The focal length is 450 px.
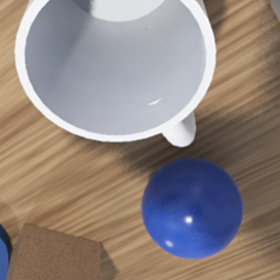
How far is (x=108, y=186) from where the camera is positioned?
334 mm

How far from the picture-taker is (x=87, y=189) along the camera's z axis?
0.335 meters

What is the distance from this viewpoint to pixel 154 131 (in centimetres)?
17.1

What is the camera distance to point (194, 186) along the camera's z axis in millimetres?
273

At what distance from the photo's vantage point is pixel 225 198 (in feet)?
0.900

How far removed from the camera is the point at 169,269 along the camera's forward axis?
0.405 m
